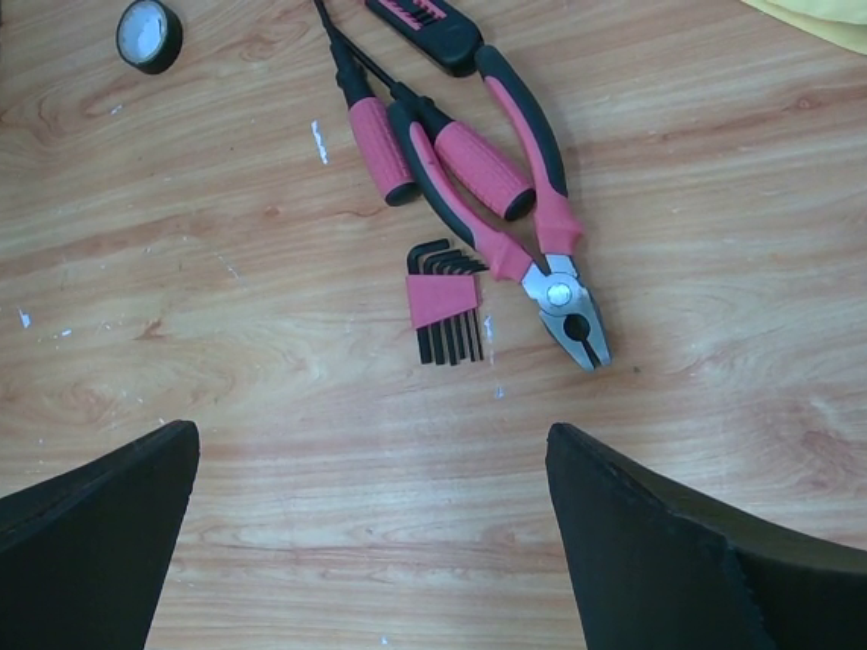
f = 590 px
### The pink-handled screwdriver at (374, 135) is how far from the camera (inches)? Just the number.
12

